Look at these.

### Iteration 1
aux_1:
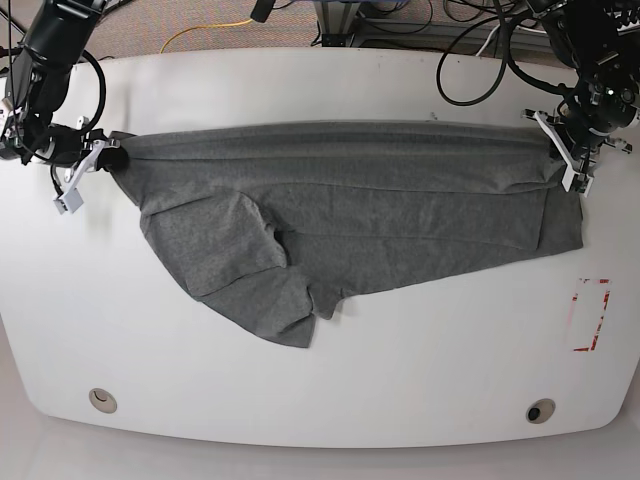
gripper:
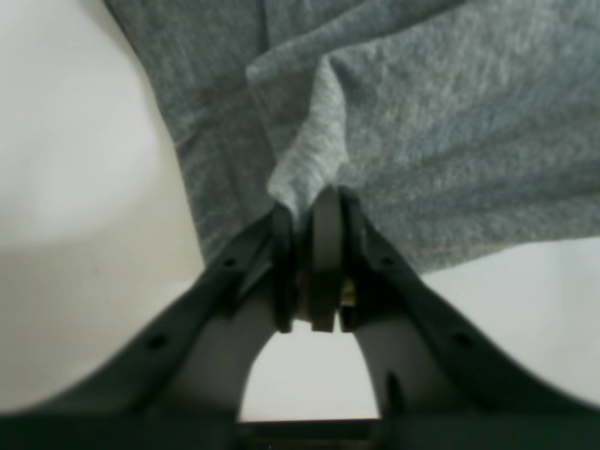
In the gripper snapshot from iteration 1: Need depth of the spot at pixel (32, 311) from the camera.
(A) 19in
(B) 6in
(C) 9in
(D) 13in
C

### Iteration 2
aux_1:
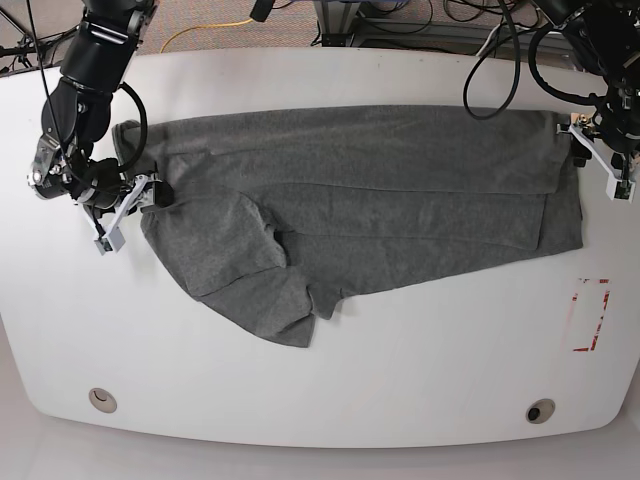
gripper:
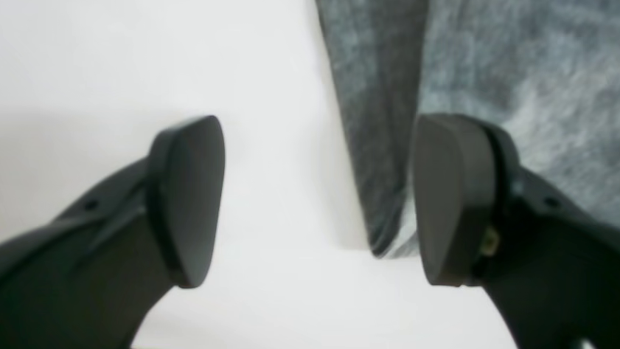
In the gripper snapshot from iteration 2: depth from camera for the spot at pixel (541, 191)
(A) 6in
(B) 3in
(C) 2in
B
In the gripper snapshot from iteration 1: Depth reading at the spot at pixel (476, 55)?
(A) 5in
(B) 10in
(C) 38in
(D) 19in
A
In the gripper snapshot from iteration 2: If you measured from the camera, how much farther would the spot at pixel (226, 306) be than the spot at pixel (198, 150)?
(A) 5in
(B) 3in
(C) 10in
A
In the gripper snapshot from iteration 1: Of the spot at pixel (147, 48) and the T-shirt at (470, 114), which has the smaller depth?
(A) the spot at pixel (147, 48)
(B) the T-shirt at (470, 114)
B
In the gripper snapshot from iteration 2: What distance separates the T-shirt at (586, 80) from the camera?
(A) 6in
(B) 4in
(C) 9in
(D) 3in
A
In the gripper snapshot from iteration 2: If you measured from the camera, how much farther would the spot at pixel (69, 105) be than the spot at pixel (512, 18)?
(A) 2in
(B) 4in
B
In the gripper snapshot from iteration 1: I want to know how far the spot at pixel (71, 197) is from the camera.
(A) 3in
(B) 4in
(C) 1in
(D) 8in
D
